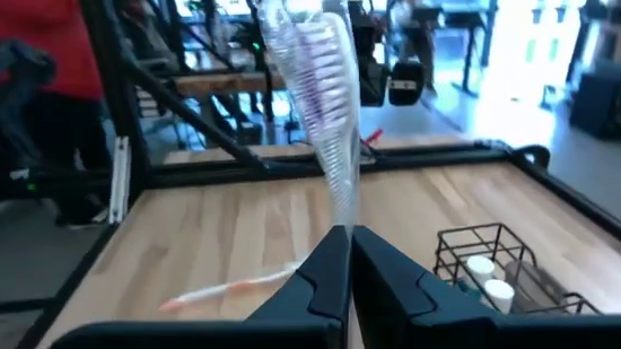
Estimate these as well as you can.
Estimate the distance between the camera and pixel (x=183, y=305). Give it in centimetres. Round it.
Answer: 42
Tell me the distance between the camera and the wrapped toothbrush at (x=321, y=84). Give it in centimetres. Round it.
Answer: 11
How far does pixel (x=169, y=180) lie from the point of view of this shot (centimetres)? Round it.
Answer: 69
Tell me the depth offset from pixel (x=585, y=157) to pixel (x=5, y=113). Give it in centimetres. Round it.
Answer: -190
